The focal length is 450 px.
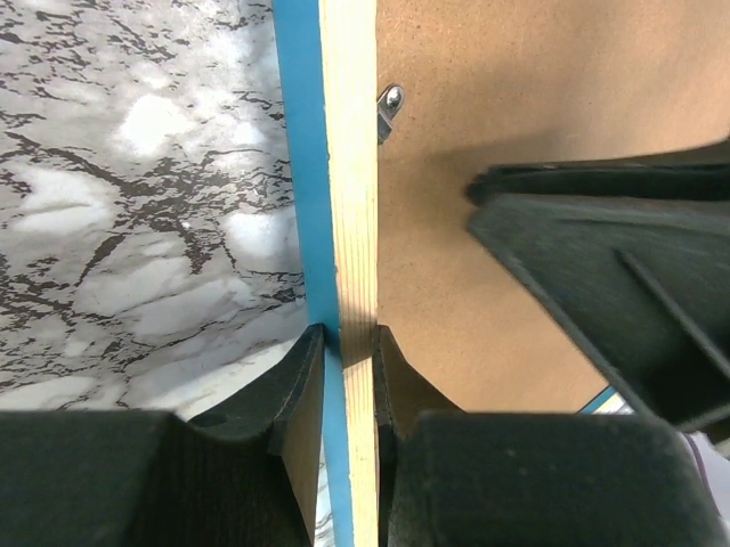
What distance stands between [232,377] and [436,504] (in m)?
0.126

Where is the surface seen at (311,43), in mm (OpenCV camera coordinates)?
(-12, -50, 95)

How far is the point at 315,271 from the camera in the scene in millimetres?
135

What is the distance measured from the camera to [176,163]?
10.4cm

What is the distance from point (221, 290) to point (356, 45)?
0.074 m

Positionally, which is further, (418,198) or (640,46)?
(640,46)

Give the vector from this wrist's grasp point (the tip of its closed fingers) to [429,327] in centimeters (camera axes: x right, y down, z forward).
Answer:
(3.2, 0.1, 3.5)

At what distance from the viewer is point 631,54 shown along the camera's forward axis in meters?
0.182

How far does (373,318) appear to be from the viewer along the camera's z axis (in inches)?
5.64

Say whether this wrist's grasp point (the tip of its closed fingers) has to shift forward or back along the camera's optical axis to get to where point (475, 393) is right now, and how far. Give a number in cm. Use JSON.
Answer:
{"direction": "forward", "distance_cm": 9.2}

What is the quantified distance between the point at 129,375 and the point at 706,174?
0.171 metres

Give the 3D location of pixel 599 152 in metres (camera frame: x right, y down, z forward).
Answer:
(0.106, -0.058, 0.203)

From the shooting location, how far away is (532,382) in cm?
28.6

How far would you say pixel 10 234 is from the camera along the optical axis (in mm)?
91

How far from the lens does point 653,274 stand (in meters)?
0.108

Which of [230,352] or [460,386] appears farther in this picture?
[460,386]

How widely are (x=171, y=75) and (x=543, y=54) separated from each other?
0.391 ft

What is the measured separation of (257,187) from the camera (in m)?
0.120

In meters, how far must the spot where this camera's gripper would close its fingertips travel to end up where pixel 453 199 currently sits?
0.060

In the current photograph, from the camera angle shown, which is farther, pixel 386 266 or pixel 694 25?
pixel 694 25

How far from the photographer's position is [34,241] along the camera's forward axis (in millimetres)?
94

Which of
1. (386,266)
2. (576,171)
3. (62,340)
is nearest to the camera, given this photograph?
(62,340)

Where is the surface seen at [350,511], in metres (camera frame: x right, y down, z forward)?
(-0.008, 0.103, 0.196)

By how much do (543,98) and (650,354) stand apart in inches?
3.79

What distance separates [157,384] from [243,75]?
8.8 cm

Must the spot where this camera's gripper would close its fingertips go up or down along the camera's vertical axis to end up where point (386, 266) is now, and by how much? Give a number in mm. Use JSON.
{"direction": "up", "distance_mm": 23}

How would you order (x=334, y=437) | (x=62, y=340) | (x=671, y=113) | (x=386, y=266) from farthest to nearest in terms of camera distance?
(x=671, y=113), (x=334, y=437), (x=386, y=266), (x=62, y=340)
